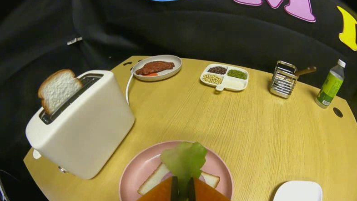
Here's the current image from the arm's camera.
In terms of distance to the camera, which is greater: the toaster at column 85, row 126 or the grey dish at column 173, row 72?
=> the grey dish
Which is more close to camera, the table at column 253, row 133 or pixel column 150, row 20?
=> the table at column 253, row 133
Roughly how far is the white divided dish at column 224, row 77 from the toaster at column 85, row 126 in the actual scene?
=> around 44.1 cm
